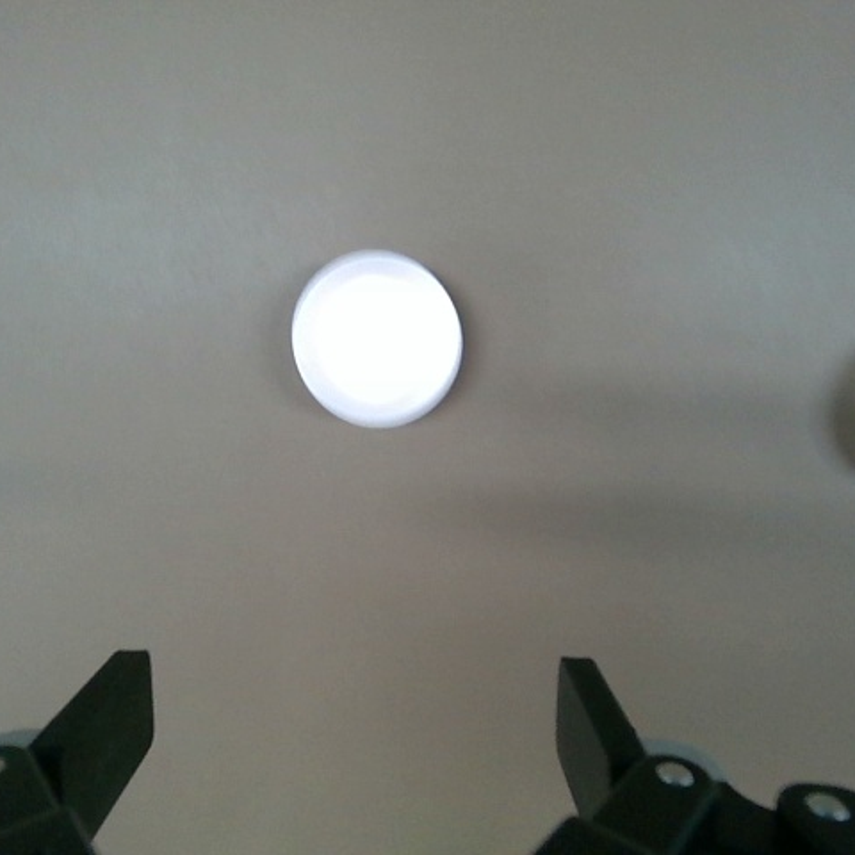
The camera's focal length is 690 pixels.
fingertip plane to the pink bowl at (374, 339): 14 inches
gripper line to the pink bowl at (374, 339), vertical (wrist cam): up by 4 inches
